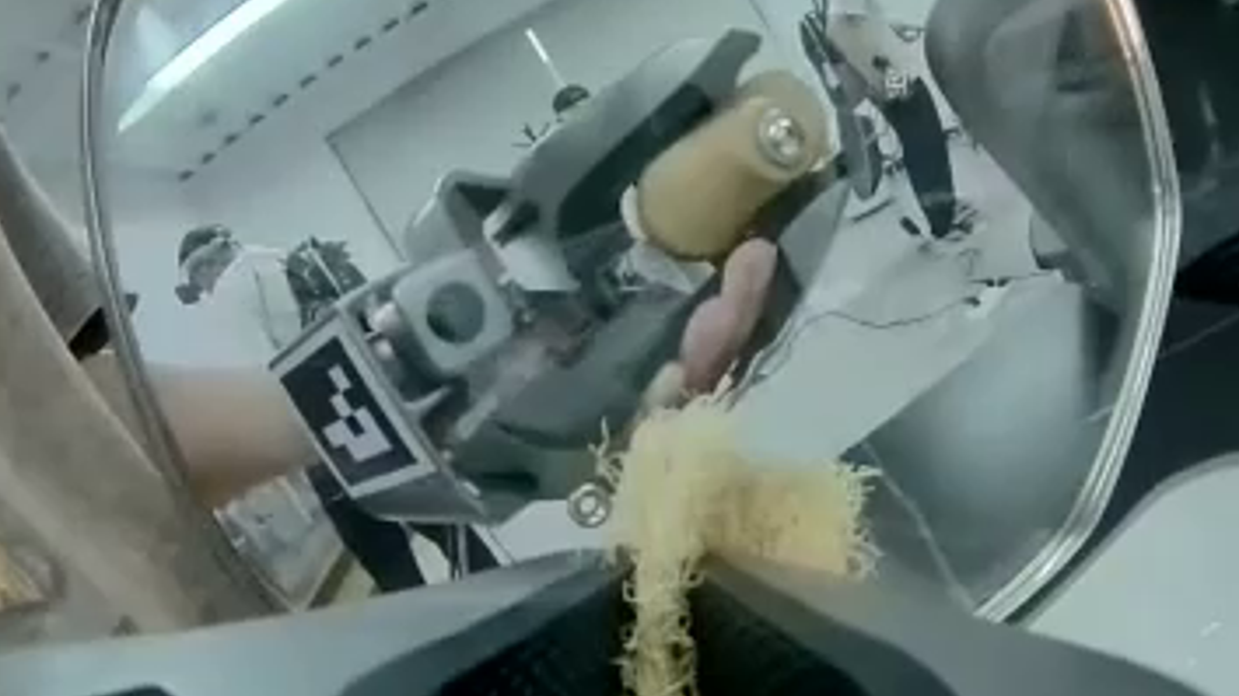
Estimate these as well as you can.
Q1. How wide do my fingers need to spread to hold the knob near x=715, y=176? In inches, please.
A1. 1.1

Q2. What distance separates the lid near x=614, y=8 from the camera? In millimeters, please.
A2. 3896

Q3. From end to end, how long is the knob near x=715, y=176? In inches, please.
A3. 2.5

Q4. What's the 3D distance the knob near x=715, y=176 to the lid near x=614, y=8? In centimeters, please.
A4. 437.8

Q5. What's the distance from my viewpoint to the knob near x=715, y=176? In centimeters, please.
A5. 14.0

